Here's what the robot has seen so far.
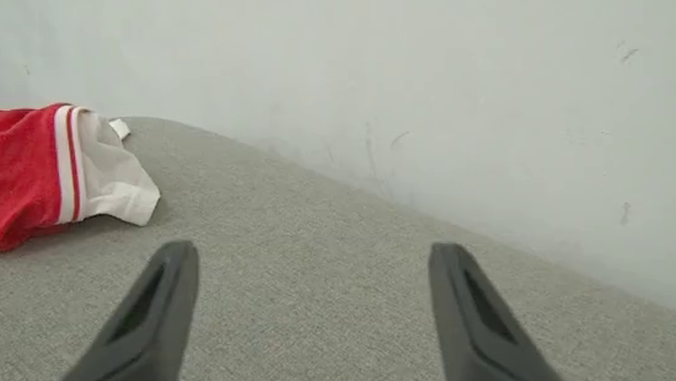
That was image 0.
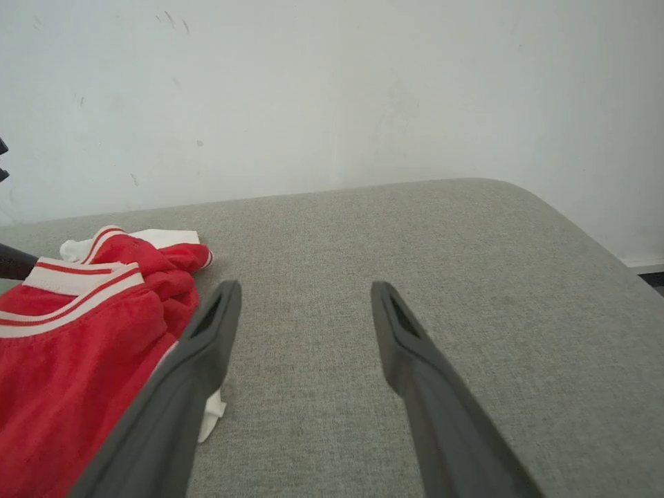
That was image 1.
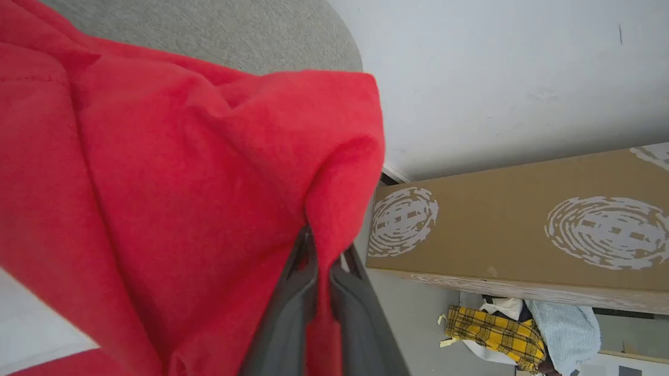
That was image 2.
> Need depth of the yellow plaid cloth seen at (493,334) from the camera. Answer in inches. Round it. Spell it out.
thirty-three inches
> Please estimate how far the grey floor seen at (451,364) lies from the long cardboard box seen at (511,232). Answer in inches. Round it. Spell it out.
twenty-nine inches
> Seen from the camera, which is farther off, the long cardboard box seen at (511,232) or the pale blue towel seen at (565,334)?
the pale blue towel
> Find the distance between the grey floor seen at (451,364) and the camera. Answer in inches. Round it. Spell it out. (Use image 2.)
forty-two inches
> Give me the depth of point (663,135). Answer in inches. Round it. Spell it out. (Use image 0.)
eighteen inches
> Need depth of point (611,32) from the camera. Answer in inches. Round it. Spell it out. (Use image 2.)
sixteen inches
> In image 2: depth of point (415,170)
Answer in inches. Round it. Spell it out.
thirty-four inches
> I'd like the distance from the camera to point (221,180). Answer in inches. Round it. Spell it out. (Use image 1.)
twenty-two inches
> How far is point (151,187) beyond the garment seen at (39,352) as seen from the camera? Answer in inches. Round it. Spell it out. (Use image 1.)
fifteen inches
